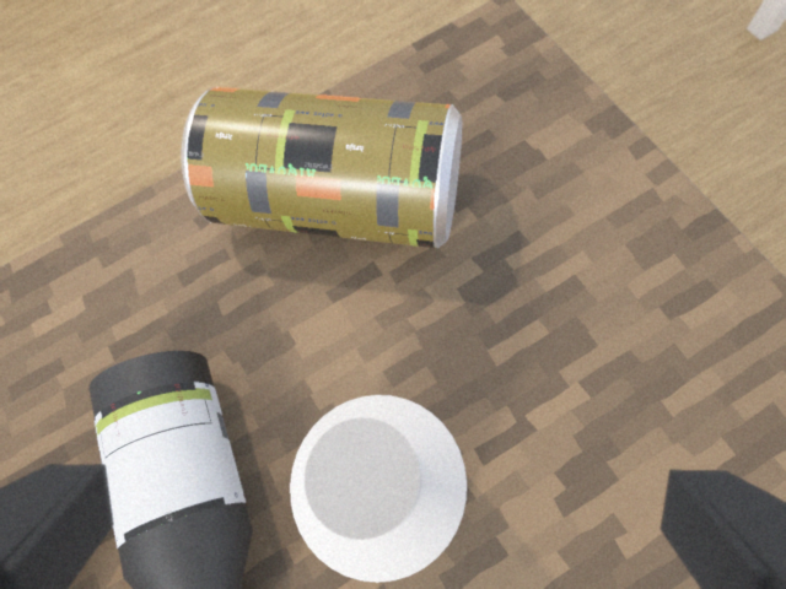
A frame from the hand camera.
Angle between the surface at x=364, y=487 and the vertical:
90 degrees
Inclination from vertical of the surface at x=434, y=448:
33 degrees
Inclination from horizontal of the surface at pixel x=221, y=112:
5 degrees
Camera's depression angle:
68 degrees
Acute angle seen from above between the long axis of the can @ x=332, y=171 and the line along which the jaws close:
9 degrees
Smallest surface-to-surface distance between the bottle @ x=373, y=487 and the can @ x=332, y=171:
0.08 m
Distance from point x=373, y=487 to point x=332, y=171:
0.14 m
